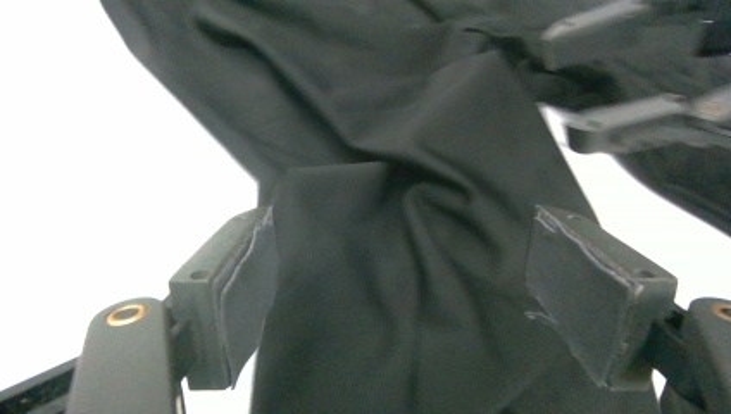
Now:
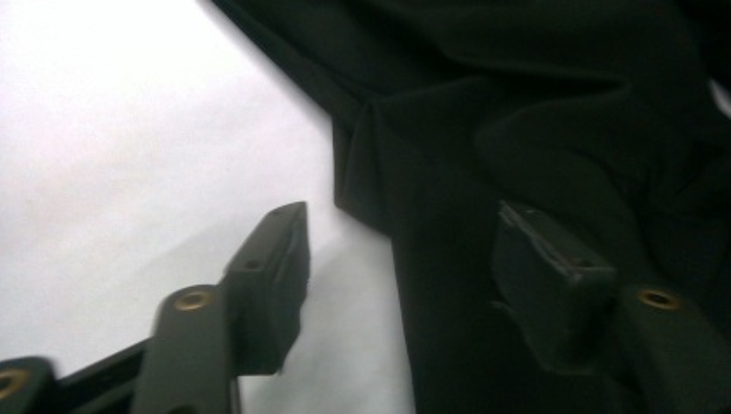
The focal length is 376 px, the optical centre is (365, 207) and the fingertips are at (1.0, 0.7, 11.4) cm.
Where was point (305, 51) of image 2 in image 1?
[232, 121]
